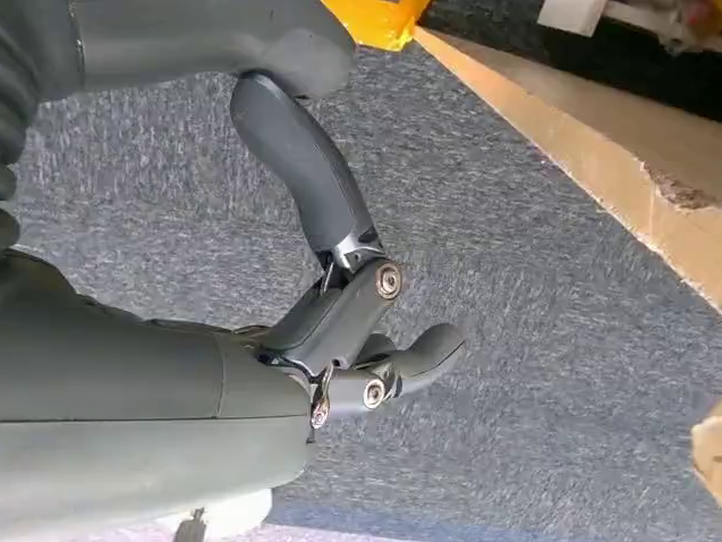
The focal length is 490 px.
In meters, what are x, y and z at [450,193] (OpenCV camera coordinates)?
(0.150, -0.130, 0.820)

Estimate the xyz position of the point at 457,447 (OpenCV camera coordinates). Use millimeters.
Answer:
(220, 403, 1112)

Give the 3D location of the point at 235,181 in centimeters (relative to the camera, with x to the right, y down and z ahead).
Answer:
(-20.8, -14.7, 81.5)

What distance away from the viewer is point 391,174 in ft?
2.639

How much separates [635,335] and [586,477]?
0.422 metres

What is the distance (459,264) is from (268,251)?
1.130 ft

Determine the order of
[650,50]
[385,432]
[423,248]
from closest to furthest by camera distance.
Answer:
[650,50] < [423,248] < [385,432]

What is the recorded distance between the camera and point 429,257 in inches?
34.59

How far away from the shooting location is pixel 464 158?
790 millimetres

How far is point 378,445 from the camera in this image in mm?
1115

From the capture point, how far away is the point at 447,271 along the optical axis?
2.927 ft

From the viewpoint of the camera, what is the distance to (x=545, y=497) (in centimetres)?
119.4

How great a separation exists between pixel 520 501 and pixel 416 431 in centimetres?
36.4

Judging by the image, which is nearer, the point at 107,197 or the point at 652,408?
the point at 107,197

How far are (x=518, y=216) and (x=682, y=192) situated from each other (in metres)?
0.760

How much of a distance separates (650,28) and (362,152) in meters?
0.413

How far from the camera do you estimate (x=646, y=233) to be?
11.6 centimetres

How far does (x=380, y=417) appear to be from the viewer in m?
1.073

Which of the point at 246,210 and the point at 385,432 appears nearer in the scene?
the point at 246,210

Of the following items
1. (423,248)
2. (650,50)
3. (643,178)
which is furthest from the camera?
(423,248)

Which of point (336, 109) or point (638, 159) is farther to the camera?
point (336, 109)

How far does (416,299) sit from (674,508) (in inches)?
36.33

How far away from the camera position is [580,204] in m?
0.828
